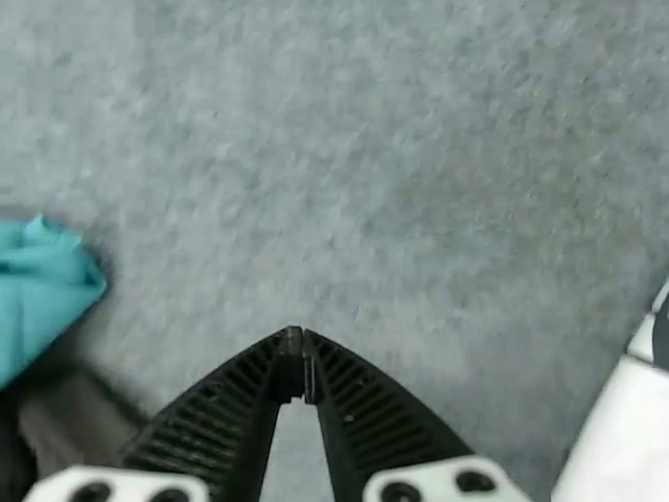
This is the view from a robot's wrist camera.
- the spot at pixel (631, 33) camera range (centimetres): 18
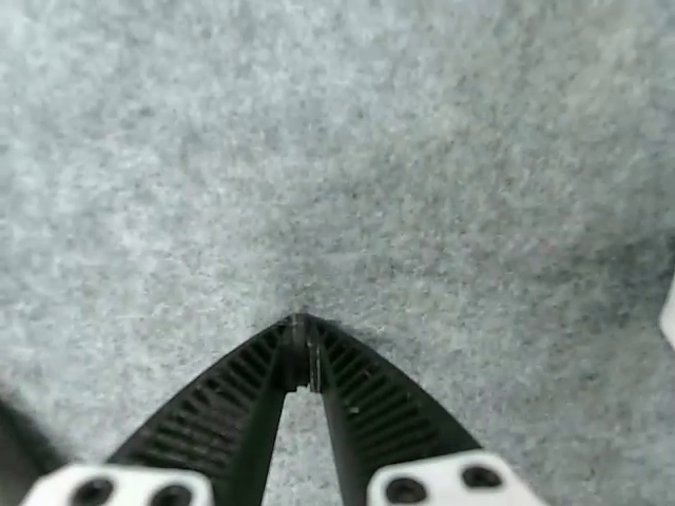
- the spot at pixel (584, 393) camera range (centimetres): 12
